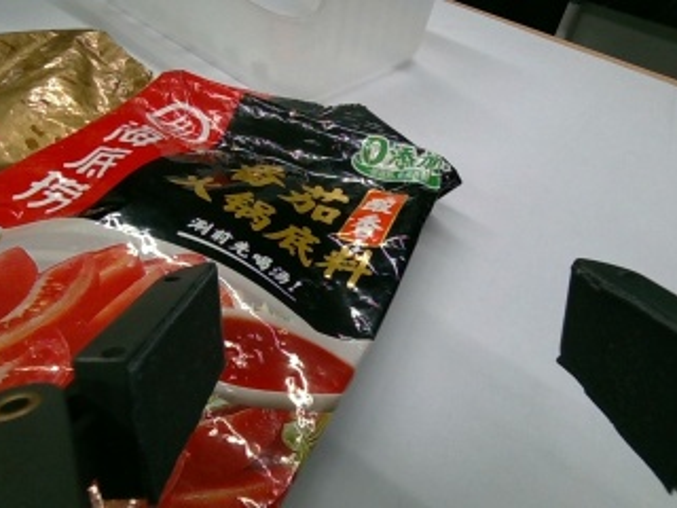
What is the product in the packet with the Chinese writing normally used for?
It is used to make a tomato-flavoured hot pot soup.
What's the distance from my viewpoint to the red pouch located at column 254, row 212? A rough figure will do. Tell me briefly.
Somewhere near 0.16 m.
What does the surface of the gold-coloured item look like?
It is shiny and crinkled, with a metallic look.
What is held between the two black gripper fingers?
Nothing visible
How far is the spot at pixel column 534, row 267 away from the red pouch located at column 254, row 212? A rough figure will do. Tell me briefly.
They're about 0.12 m apart.
